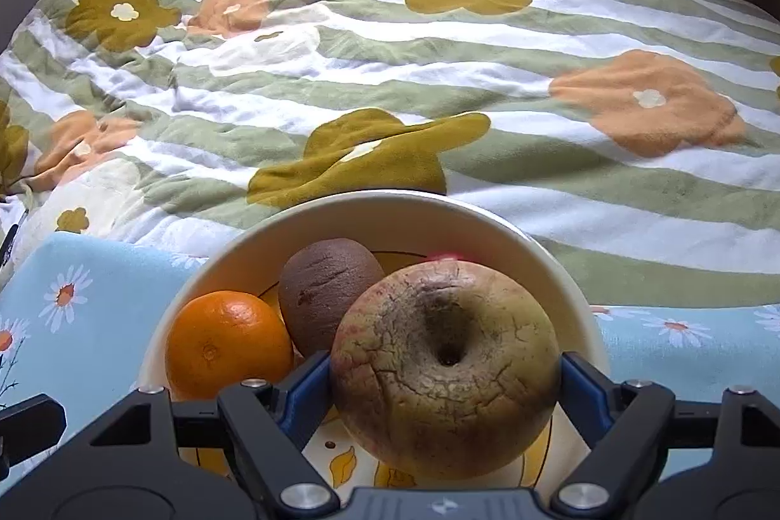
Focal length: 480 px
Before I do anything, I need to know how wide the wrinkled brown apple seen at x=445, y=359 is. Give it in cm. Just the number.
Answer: 6.0
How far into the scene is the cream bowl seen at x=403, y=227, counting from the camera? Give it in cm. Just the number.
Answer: 23.3
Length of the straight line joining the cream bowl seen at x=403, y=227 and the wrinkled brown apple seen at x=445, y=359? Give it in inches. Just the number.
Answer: 4.7
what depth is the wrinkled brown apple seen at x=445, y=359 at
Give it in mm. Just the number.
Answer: 121
